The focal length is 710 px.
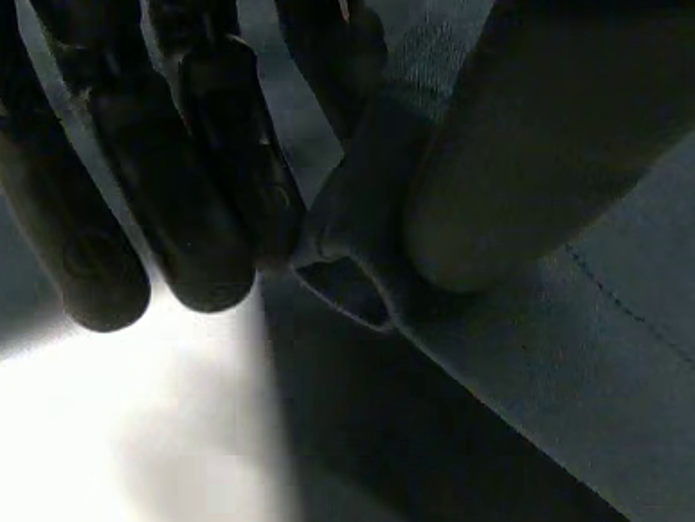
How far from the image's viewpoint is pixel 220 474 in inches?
10.99

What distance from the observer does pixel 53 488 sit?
27.5 centimetres

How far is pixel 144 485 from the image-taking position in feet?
0.907

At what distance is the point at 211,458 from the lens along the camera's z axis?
283mm

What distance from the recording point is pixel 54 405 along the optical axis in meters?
0.294
